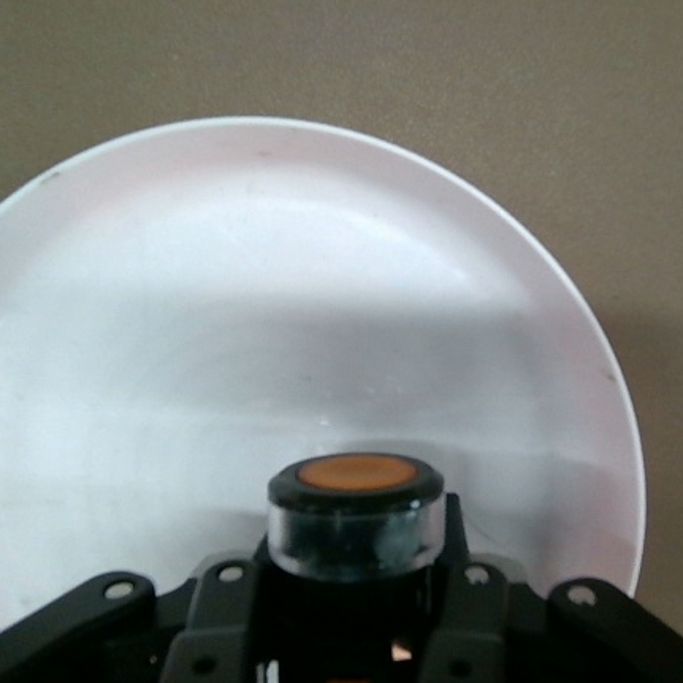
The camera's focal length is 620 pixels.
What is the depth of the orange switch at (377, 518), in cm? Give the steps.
Actual span: about 3.4 cm
Edge pixels: (268, 518), (444, 518)
Span in pixels = 444 - 268 = 176 px
Depth = focal length * actual span / span in pixels = 620 * 3.4 / 176 = 12.0 cm
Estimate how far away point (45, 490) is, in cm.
16.1
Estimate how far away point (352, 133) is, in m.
0.14
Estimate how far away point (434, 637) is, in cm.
9.3
